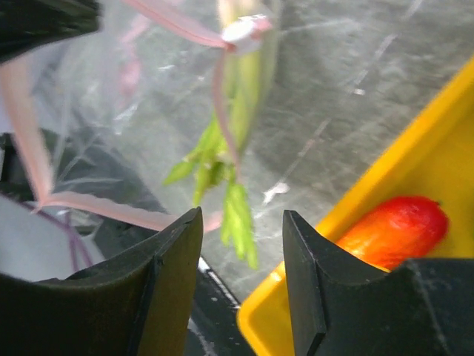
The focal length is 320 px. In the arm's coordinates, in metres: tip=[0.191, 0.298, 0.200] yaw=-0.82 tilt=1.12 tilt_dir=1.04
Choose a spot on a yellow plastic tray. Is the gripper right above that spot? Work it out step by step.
Yellow plastic tray: pixel (462, 147)
Spot straight below the gripper: (329, 223)
Error right in the image ≈ 0.099 m
Error up in the image ≈ 0.062 m
Image right, in the arm's axes = (cos(yaw), sin(yaw)) = (cos(-0.82), sin(-0.82)) = (0.682, -0.731)
Image up, in the arm's axes = (-sin(yaw), cos(yaw)) = (0.731, 0.682)
Move = error right · image right + error up · image up = 0.099 · (0.682, -0.731) + 0.062 · (0.731, 0.682) = (0.113, -0.030) m
New position = tip + move = (0.191, 0.298) + (0.113, -0.030) = (0.304, 0.268) m
Distance to move = √(0.113² + (-0.030)²) = 0.117 m
Lined up (within 0.02 m)? 0.117 ≥ 0.02, so no
